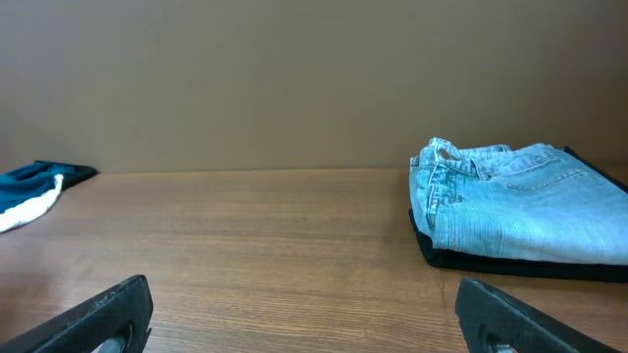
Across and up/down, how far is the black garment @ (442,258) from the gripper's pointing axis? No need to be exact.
Right: 146 mm, then down: 162 mm.

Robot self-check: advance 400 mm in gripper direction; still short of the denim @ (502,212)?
Nope.

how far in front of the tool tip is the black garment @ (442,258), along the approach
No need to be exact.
215 mm.

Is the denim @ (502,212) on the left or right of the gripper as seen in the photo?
Right.

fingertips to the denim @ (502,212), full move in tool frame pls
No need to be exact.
Right: 197 mm, then down: 99 mm, then forward: 211 mm.

